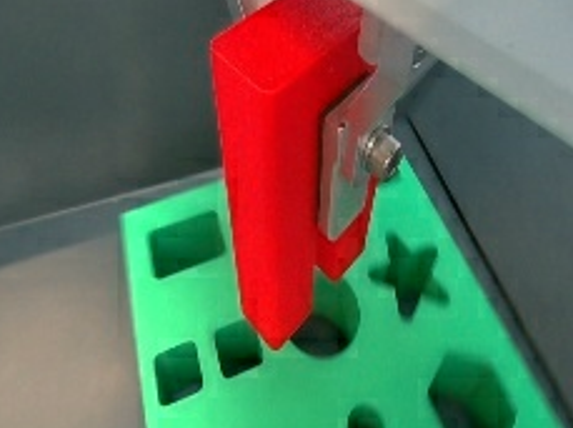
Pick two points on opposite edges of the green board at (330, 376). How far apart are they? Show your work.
Real size ≈ 23.6 cm
Opposite edges: (143, 399), (518, 353)
Apparent size = √((518 − 143)² + (399 − 353)²) = 378 px
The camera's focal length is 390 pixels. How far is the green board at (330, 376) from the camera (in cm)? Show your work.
Depth = focal length × real size / apparent size = 390 × 23.6 / 378 = 24.3 cm
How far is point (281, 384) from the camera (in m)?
0.238
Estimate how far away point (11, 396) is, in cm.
28.0
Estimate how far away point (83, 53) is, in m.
0.305
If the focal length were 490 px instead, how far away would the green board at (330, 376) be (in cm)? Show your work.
Depth = focal length × real size / apparent size = 490 × 23.6 / 378 = 30.6 cm
